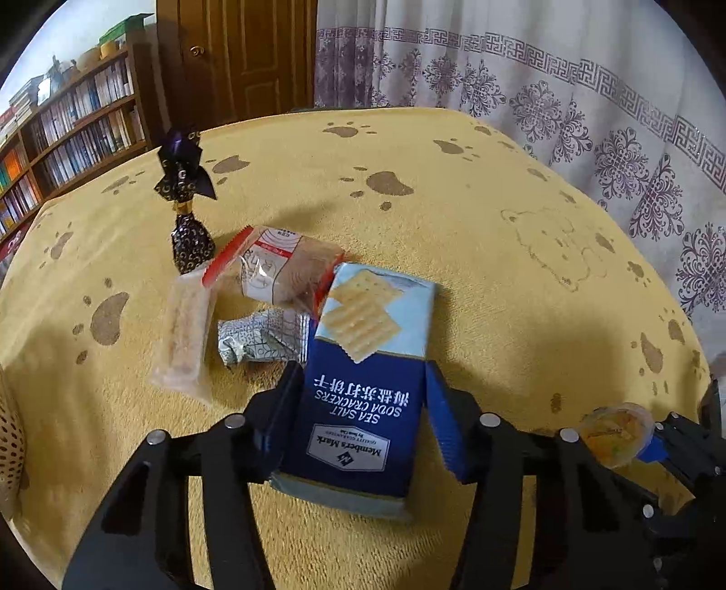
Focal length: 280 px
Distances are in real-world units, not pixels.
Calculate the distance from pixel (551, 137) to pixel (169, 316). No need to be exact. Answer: Pixel (551, 137) and pixel (169, 316) are 26 inches apart.
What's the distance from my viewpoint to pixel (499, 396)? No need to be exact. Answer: Pixel (499, 396) has a depth from the camera of 5 inches.
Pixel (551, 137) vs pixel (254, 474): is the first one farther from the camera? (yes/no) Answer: Yes.
